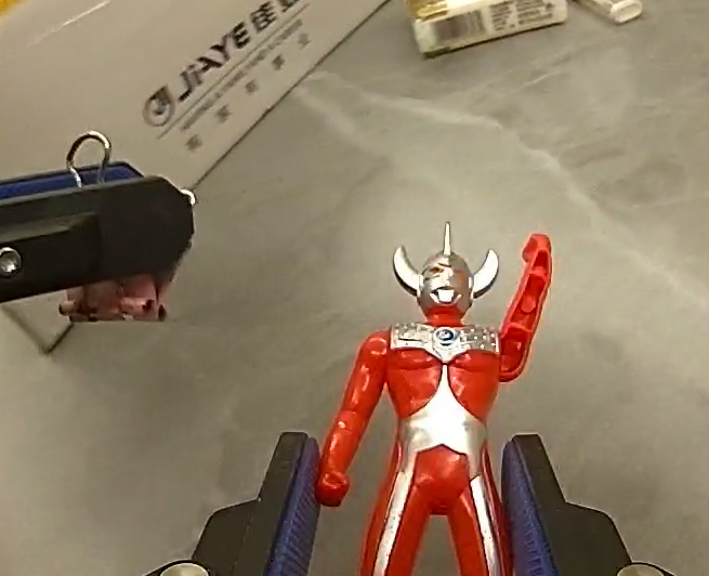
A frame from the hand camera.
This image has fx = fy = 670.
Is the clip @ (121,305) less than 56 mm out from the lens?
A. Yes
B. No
B. No

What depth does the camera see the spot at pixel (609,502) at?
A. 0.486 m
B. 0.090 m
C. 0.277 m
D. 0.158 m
D. 0.158 m

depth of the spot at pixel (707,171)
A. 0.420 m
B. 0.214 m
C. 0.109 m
B. 0.214 m

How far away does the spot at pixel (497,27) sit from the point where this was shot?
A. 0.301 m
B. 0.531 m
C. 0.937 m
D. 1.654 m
A. 0.301 m

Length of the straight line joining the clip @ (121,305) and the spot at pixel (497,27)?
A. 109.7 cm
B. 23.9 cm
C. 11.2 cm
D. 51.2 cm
B. 23.9 cm

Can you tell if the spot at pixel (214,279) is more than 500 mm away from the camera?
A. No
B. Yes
A. No

